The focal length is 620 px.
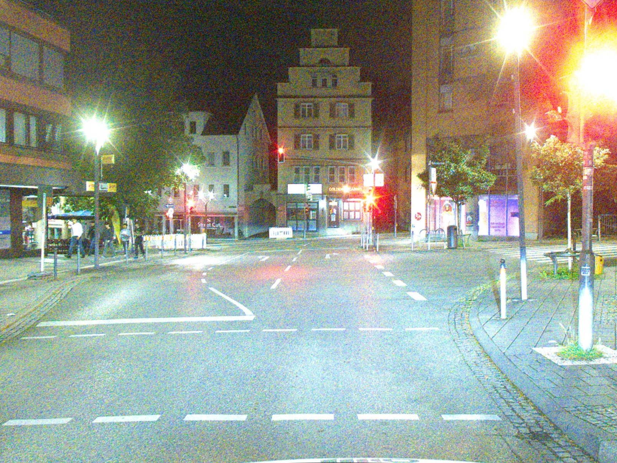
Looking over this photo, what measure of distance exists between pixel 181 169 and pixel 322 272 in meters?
17.5

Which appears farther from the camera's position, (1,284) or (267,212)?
(267,212)

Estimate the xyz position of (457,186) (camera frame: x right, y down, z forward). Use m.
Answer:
(7.55, -2.14, 31.21)

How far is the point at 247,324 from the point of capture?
32.4 ft

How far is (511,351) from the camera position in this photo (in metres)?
7.31

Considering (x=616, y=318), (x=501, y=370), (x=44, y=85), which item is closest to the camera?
(x=501, y=370)

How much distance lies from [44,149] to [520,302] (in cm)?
2437

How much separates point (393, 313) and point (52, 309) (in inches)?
268

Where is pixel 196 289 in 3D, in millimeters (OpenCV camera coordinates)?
(-2744, 1373, 15485)

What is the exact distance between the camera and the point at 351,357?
7204mm

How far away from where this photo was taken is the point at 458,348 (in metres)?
7.78

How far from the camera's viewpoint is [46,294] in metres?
15.3

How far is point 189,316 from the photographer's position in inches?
433

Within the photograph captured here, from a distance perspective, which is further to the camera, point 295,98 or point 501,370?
point 295,98

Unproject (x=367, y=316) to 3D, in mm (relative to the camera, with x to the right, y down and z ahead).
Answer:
(978, 1351, 10302)

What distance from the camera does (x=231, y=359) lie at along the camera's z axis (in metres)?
7.25

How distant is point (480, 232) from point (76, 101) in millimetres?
28652

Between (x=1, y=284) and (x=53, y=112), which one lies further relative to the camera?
(x=53, y=112)

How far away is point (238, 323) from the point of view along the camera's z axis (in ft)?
32.7

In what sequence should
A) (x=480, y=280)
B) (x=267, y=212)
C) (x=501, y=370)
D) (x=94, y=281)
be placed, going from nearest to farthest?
(x=501, y=370)
(x=480, y=280)
(x=94, y=281)
(x=267, y=212)

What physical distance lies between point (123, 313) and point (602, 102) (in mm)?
8613

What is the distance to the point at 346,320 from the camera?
32.9 feet

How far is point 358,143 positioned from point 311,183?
603 centimetres
